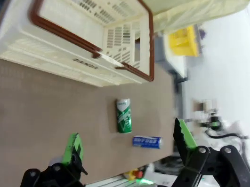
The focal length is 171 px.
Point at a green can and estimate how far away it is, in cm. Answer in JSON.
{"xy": [124, 115], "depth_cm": 63.6}
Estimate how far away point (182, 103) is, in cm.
440.9
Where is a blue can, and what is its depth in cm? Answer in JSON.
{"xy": [148, 141], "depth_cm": 69.6}
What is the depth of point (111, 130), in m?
0.629
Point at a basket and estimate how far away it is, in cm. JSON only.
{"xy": [52, 57], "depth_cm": 32.3}
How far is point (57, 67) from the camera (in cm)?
38.5
